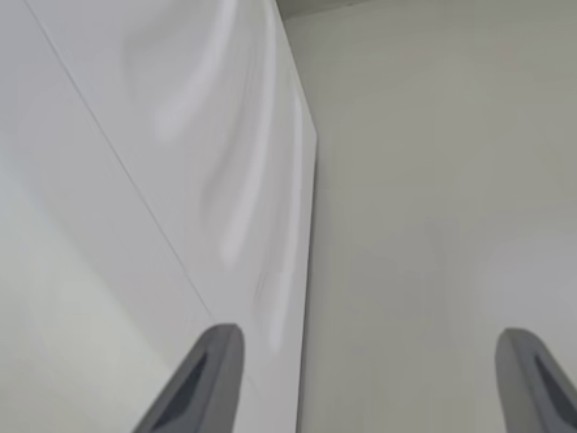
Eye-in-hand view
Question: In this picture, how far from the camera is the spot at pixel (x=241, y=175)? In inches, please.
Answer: About 14.1 in from the camera.

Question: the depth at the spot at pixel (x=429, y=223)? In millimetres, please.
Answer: It's 478 mm away.

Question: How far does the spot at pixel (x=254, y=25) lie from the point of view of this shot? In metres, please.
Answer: Looks like 0.418 m.

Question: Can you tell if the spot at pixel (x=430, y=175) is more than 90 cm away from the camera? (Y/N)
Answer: N

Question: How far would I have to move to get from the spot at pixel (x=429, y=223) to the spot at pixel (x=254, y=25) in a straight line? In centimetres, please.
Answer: About 19.0 cm apart.

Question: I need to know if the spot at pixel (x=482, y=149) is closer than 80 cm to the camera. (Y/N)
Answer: Y

